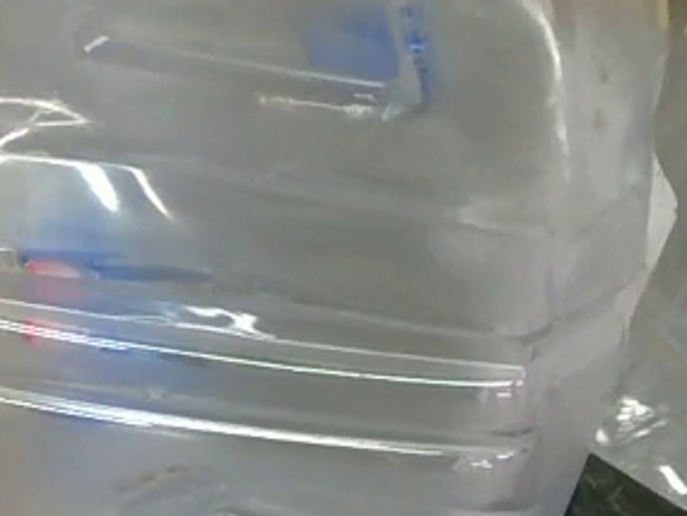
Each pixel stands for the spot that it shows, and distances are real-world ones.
How far apart, point to point, are pixel 661,150 and pixel 47,162? -> roughly 265 mm
Report the depth value at pixel 333,278. -> roughly 90 mm
Checking: how far is pixel 68,196 from my camera right now? -> roughly 88 mm
From this vantage point, how far off is pixel 374,201? -> roughly 88 mm
Which is the far one, pixel 194,408 or pixel 661,150? -> pixel 661,150
